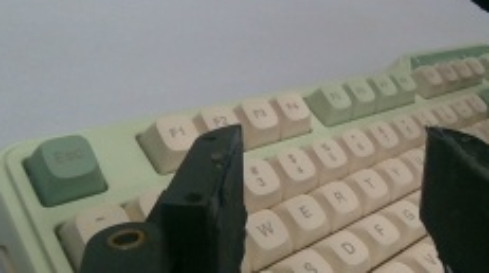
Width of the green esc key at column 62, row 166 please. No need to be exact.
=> My estimate is 2 cm.
